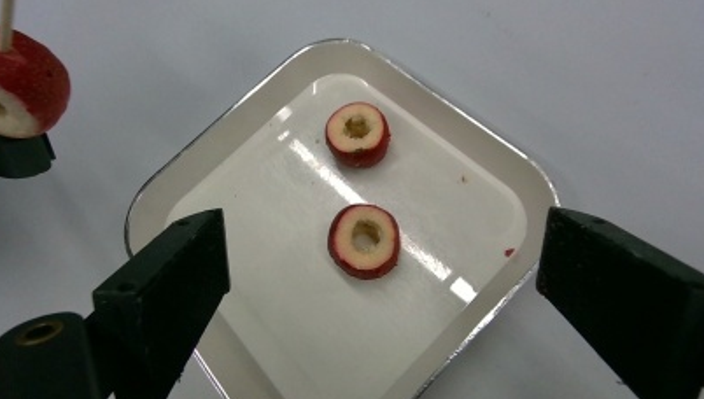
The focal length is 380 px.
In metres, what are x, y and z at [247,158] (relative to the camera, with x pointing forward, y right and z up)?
(0.197, -0.054, 0.021)

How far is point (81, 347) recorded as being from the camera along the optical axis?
0.053m

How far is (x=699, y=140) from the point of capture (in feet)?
0.539

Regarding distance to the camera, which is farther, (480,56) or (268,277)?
(480,56)

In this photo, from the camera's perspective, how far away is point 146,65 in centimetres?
23.9

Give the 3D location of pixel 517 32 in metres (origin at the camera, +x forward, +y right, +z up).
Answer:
(0.200, 0.087, 0.088)

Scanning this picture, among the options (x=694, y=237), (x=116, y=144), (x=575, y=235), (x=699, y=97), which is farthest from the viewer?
(x=116, y=144)

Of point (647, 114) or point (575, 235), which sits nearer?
point (575, 235)

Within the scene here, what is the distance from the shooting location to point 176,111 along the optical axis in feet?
0.723

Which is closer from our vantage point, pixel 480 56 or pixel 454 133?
pixel 454 133

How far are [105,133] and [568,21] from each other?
0.871ft

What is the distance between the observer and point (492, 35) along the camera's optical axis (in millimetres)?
202

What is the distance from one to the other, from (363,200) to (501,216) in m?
0.061

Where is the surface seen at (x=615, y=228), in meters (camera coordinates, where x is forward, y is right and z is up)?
(0.079, 0.054, -0.006)

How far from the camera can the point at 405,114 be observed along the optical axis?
19.0 centimetres

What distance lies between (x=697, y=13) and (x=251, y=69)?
0.230 metres

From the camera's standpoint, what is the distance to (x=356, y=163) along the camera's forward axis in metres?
0.173

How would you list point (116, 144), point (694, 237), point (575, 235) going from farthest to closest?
point (116, 144)
point (694, 237)
point (575, 235)

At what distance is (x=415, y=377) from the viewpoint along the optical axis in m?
0.139

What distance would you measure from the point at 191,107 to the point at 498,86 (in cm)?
16.8

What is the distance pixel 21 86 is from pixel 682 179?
9.23 inches

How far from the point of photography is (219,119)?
188 millimetres

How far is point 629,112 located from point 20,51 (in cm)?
22.7
